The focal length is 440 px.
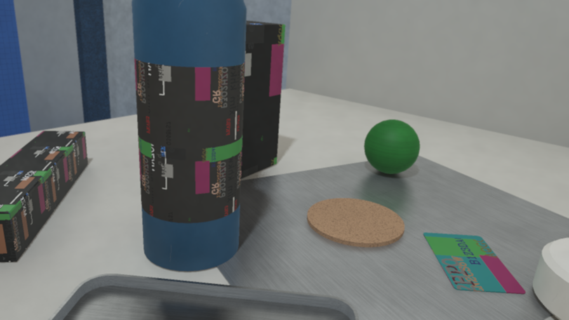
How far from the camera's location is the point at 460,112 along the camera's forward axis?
2.681ft

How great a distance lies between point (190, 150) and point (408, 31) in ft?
2.186

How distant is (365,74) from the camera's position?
92.1 cm

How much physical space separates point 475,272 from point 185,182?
0.775 feet

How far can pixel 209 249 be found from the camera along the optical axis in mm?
329

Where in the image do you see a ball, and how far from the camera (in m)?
(392, 146), 0.513 m

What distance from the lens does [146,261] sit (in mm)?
340

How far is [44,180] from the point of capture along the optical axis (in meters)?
0.380

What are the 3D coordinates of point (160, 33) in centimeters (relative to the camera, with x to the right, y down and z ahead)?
(-7.6, -7.8, 27.4)

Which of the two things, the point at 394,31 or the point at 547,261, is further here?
the point at 394,31

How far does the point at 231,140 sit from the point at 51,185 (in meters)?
0.194

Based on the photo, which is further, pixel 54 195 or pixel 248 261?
pixel 54 195

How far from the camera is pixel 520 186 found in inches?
21.30

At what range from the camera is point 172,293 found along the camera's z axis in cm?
29.9

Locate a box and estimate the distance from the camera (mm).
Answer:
(37, 186), 365 mm

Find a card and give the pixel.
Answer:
(472,264)

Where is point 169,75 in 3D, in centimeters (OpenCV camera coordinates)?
(-7.3, -5.3, 28.1)

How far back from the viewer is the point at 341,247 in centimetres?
37.6

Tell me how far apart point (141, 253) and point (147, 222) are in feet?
0.117

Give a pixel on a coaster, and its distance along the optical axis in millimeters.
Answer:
[355, 222], 412 millimeters

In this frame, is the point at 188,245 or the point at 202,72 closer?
the point at 202,72
